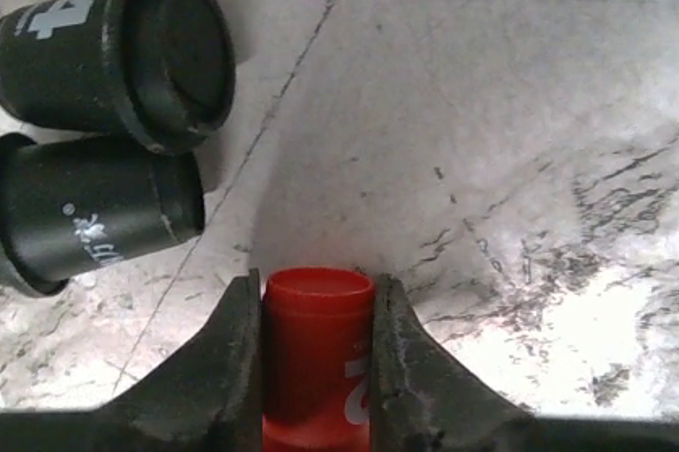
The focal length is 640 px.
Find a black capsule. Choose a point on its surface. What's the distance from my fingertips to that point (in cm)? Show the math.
Where the fingertips would meet: at (306, 294), depth ≈ 14.9 cm
Black capsule: at (55, 213), depth ≈ 12.6 cm
Ahead = object depth - fingertip depth = 12.6 - 14.9 = -2.3 cm
Right of the fingertips ≈ -4.9 cm
Down from the fingertips ≈ -1.9 cm
Total distance = sqrt(ahead^2 + right^2 + down^2) = sqrt((-2.3)^2 + (-4.9)^2 + (-1.9)^2) = 5.7 cm
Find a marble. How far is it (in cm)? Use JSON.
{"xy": [542, 83], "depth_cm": 13.3}
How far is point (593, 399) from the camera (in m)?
0.154
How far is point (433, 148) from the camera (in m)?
0.141
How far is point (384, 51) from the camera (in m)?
0.136
